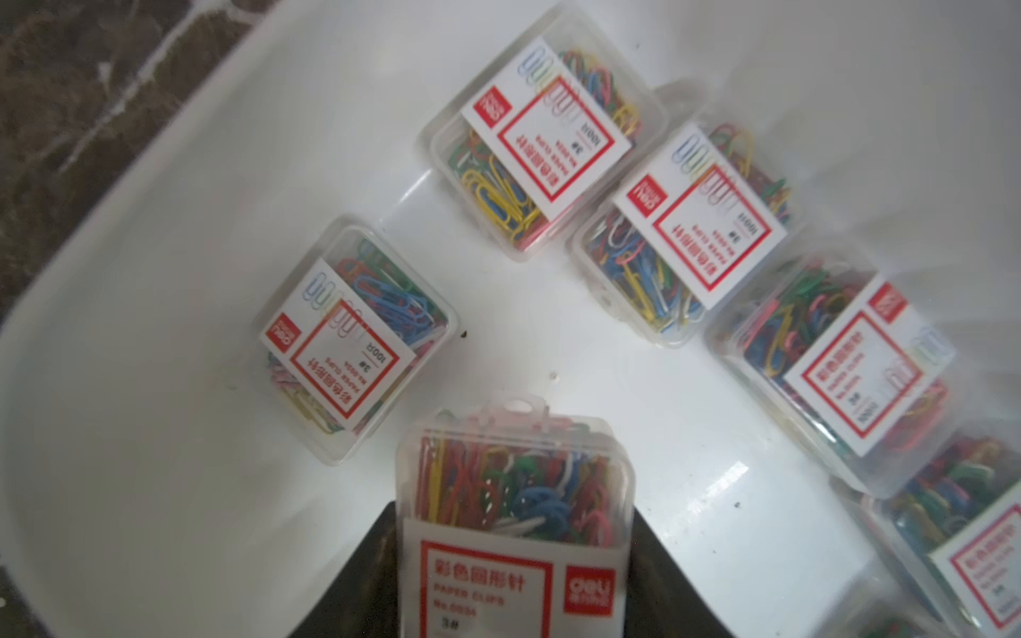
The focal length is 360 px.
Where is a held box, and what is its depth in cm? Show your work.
Location: (513, 497)
Edge pixels: (398, 519), (633, 519)
Span in pixels = 633 - 398 = 235 px
Real span ≈ 4.9 cm
Depth = focal length × real span / span in pixels = 360 × 4.9 / 235 = 7.5 cm
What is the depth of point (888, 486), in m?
0.118
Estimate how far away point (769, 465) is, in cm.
14.0
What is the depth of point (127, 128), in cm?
15.5
